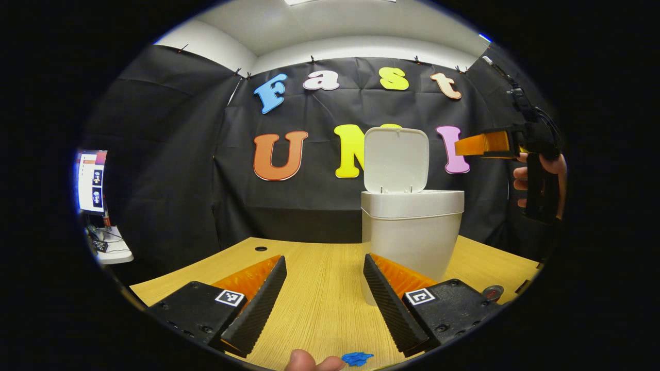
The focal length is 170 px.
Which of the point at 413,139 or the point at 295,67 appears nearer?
the point at 413,139

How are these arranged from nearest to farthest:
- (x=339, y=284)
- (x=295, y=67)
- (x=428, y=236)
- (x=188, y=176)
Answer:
(x=428, y=236) < (x=339, y=284) < (x=188, y=176) < (x=295, y=67)

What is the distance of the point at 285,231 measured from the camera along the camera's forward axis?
71.4 cm

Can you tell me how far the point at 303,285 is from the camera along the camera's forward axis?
1.123 ft

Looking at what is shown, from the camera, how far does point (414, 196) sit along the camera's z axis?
21.9 cm

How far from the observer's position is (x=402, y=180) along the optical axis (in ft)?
1.321

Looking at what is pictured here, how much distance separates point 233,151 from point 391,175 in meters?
0.767

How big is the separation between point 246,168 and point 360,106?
26.60 inches

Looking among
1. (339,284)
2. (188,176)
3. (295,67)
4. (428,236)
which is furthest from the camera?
(295,67)

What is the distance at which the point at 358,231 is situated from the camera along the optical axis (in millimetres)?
664

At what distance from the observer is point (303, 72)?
0.774 meters

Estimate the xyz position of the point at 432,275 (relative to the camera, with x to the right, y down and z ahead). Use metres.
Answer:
(0.201, 0.192, 0.227)

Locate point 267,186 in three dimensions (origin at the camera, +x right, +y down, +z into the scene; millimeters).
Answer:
(-286, -9, 737)

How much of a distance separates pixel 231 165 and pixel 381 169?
0.718m

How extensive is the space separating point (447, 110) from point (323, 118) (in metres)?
0.717

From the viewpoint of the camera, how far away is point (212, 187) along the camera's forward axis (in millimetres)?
713

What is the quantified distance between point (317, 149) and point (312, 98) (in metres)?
0.350

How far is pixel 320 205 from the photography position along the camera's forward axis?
27.50 inches

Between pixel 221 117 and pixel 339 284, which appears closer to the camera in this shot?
pixel 339 284

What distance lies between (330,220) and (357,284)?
0.362 metres

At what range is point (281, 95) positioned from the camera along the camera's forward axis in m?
0.784

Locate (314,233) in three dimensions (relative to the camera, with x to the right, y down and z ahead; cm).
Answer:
(-5.9, 22.7, 69.2)

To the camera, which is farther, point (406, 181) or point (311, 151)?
point (311, 151)
